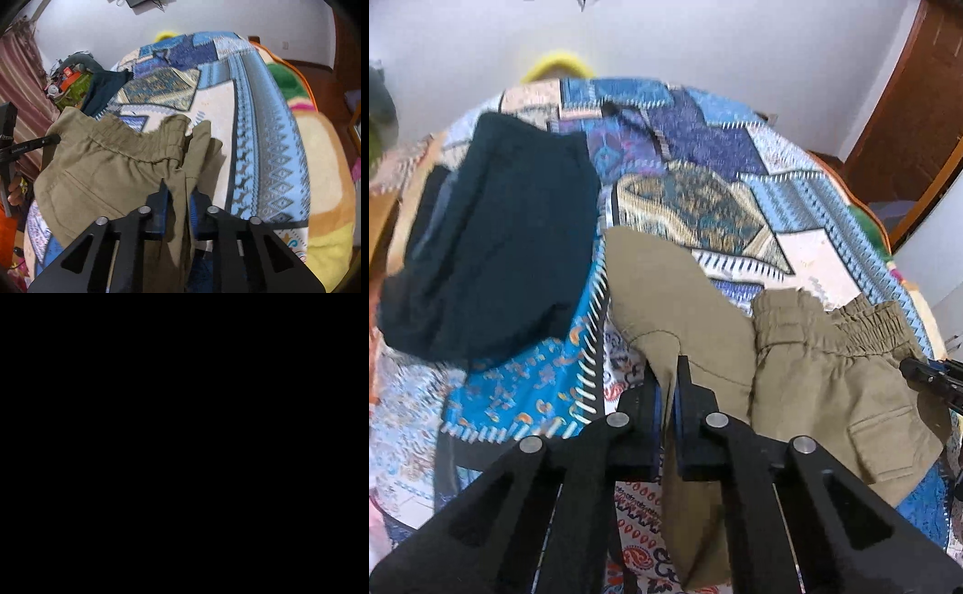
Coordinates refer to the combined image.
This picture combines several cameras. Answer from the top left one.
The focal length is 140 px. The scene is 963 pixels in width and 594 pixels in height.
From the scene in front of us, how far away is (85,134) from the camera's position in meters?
0.207

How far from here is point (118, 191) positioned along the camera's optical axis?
0.468ft

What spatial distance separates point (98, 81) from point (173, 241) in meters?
0.585

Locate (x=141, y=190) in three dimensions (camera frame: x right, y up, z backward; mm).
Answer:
(-38, -45, -143)

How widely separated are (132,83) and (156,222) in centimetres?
37.7

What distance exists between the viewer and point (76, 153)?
0.184 m

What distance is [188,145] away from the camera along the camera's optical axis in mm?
149

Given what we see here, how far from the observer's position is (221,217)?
0.069 m

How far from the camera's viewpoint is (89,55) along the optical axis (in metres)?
1.144

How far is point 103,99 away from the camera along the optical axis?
432 millimetres

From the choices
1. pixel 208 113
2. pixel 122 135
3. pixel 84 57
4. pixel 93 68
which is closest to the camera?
pixel 122 135

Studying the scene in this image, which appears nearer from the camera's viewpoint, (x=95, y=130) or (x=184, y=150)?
(x=184, y=150)

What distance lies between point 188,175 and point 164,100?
216 millimetres

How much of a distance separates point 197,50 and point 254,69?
0.284m

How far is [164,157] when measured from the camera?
14.8cm

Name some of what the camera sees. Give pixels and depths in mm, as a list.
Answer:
- elastic waistband [135,144]: 191 mm

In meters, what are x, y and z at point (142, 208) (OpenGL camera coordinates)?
(-0.020, -0.036, -0.077)

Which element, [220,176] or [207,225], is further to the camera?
[220,176]
